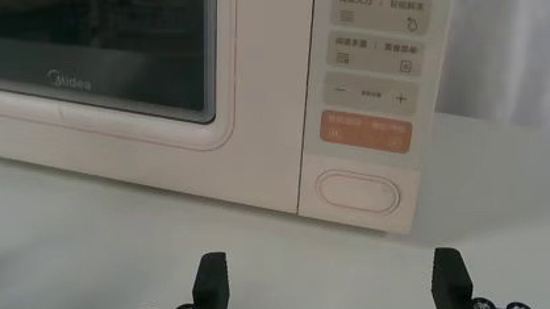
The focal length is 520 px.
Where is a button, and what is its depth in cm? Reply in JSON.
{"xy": [363, 192], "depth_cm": 35.6}
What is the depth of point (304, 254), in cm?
35.6
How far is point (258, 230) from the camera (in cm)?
37.4
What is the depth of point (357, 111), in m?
0.334
